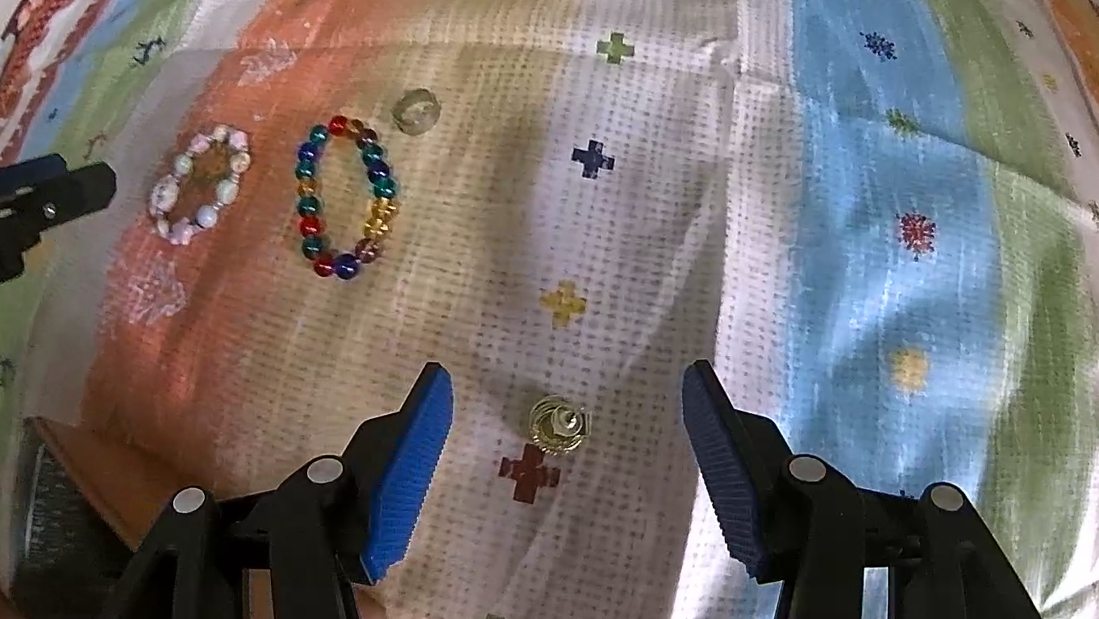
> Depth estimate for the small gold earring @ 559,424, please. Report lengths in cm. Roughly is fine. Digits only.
15
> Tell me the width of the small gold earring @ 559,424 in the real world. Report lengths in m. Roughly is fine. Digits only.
0.02
